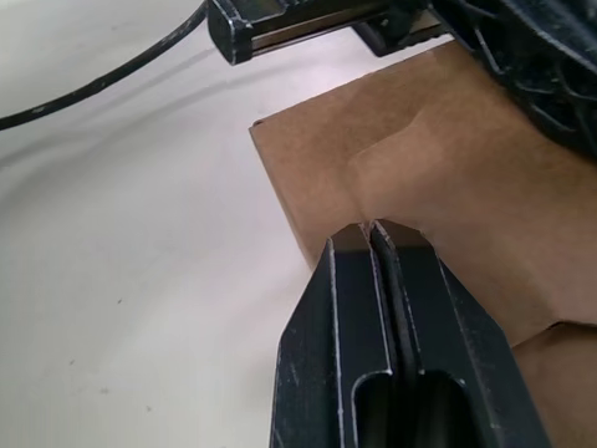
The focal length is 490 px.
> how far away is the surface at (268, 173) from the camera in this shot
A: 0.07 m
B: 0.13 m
B
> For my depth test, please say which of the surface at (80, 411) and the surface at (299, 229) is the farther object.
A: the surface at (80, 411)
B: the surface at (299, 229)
A
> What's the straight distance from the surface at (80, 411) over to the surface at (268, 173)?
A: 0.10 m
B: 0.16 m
A
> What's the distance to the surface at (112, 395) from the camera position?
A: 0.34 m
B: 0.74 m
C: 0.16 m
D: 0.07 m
C
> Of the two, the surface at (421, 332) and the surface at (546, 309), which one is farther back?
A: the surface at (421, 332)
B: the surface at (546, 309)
B
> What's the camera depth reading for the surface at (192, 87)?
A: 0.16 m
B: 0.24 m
B
